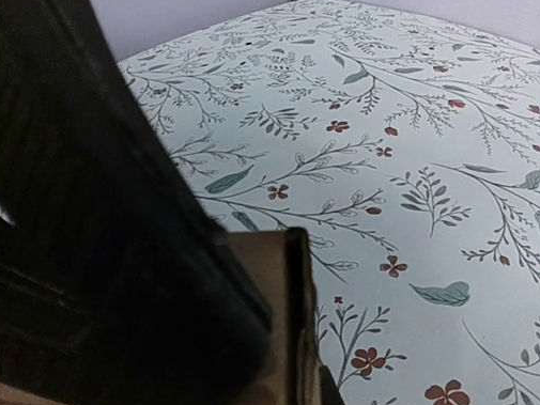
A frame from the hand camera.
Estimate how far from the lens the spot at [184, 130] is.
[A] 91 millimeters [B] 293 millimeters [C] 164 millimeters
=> B
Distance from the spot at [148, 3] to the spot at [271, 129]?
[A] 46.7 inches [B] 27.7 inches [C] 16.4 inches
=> C
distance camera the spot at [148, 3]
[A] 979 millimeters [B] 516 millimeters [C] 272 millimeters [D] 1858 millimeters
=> B
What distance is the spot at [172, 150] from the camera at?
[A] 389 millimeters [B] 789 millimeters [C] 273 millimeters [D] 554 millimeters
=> C
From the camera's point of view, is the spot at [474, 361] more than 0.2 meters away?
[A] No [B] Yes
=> A
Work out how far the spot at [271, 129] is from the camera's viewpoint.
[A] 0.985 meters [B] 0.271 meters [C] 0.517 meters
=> B
